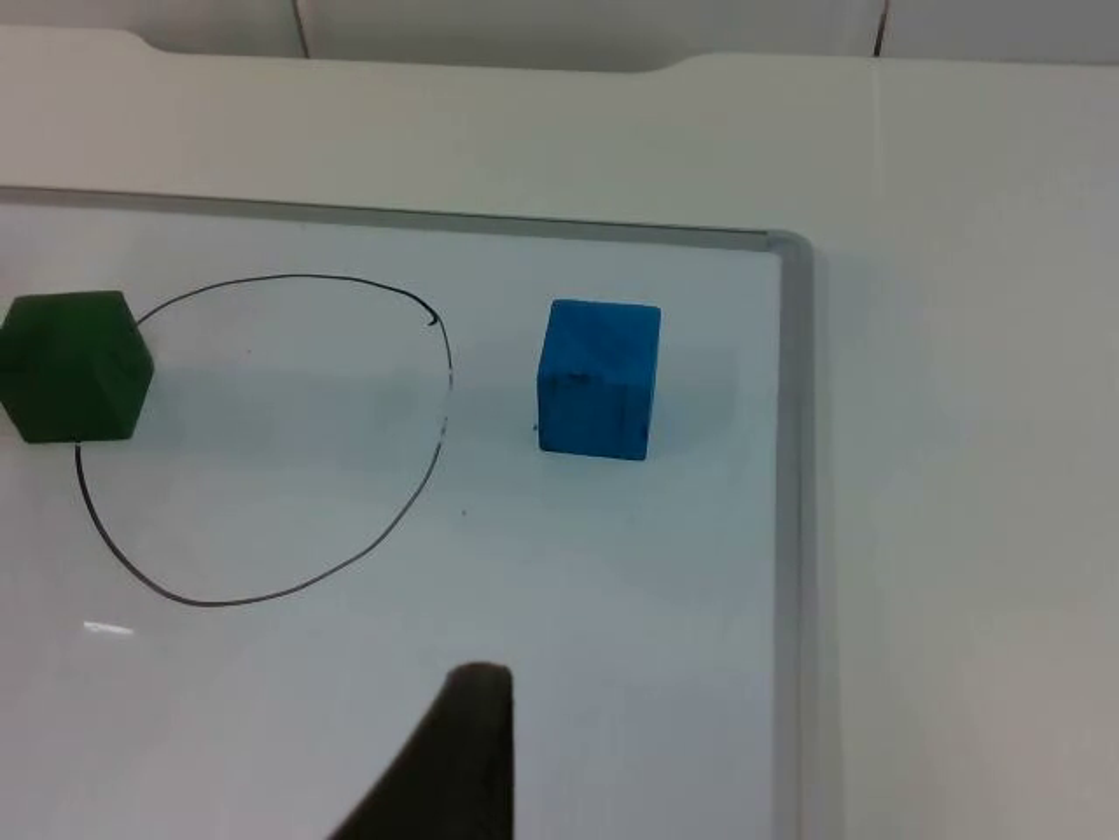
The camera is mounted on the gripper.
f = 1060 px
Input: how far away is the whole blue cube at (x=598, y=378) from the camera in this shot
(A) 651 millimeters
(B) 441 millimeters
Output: (B) 441 millimeters
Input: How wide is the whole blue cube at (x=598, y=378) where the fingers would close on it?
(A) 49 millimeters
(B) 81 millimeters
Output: (A) 49 millimeters
